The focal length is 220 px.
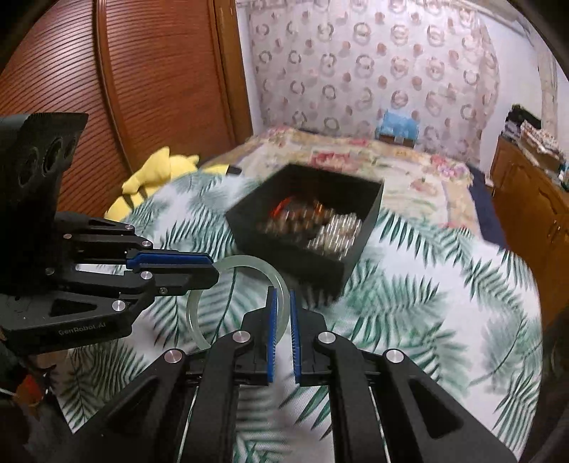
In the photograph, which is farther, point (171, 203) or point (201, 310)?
point (171, 203)

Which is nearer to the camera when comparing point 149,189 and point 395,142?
point 149,189

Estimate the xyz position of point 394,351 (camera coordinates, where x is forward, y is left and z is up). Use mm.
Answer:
(65, -40, -40)

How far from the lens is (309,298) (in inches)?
7.80

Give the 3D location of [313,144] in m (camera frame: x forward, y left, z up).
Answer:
(1.224, -0.177, 0.575)

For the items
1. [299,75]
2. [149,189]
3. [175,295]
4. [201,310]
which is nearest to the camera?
[175,295]

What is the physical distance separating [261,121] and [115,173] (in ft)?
5.940

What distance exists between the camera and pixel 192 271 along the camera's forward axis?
0.126m

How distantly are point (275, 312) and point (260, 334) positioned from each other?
18 millimetres

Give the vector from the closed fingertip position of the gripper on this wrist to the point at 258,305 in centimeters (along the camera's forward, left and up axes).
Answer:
(6.9, 2.5, -2.4)

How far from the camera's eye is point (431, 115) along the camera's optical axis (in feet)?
4.298

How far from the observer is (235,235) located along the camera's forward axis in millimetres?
227

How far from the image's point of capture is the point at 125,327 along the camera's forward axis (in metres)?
0.077

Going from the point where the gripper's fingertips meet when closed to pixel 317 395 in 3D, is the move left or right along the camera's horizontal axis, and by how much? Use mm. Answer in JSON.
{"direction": "right", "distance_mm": 24}

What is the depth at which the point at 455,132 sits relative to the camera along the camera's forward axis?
4.105ft

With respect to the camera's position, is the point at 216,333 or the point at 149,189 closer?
the point at 216,333

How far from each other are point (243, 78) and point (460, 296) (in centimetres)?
243.5

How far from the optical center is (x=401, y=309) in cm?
17.4

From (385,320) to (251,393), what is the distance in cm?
12.8

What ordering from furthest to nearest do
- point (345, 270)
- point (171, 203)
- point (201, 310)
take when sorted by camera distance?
point (171, 203) → point (201, 310) → point (345, 270)

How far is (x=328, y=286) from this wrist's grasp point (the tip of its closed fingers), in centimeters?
7.1

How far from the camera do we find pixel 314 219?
237mm

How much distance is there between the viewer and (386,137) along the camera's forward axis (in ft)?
4.958

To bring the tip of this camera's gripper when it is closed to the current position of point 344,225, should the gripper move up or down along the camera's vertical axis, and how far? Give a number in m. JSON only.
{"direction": "up", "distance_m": 0.052}

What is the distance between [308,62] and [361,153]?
47.60 inches

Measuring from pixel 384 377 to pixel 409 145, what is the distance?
6.121 ft

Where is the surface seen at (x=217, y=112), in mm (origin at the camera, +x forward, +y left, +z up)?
(1104, 394, 762)
